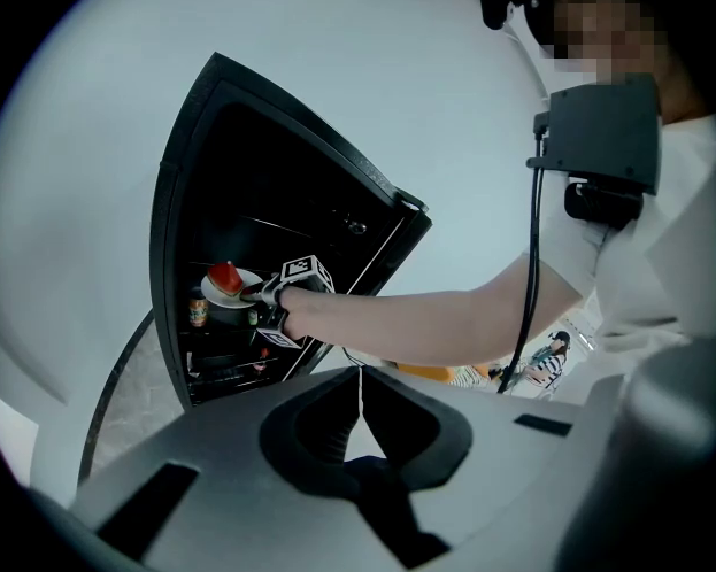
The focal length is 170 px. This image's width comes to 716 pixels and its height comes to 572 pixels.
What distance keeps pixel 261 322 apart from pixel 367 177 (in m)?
0.281

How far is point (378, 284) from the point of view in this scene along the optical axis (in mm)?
391

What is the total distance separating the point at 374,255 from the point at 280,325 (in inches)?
8.90

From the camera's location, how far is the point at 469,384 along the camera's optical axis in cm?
138.4

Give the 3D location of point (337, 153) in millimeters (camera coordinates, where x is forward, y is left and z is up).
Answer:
(190, 27, 171)

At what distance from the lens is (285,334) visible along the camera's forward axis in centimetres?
25.0

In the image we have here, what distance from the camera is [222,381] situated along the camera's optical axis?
55.3 centimetres

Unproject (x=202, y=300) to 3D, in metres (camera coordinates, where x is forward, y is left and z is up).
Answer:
(0.388, 0.428, -0.041)

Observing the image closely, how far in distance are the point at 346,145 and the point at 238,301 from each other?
14.64 inches

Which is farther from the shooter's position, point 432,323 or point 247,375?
point 247,375

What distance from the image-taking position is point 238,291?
14.07 inches

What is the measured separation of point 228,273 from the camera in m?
0.339

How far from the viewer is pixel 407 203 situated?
0.317m

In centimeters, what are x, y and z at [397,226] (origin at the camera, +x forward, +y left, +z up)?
(33.2, -7.8, 11.9)

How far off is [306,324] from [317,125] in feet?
0.848

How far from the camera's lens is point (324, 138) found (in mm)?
168

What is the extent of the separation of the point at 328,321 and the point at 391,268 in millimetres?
199

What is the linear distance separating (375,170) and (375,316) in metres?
0.218

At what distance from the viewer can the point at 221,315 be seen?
1.690 feet
